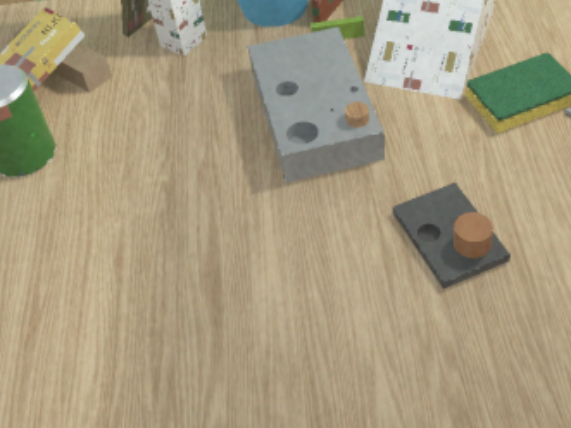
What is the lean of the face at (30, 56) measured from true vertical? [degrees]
74°

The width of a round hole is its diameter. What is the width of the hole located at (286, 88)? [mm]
26 millimetres

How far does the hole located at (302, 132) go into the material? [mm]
18 millimetres

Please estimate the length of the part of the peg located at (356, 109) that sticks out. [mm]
14 millimetres

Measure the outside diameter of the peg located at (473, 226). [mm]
37 millimetres

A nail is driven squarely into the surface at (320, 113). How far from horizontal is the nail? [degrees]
90°

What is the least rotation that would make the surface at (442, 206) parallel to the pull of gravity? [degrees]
90°

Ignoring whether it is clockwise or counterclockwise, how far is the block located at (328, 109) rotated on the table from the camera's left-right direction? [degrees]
78°

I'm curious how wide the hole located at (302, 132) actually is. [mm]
35 millimetres

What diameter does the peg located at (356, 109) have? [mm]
26 millimetres

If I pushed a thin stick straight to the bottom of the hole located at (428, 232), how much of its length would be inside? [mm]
9 millimetres

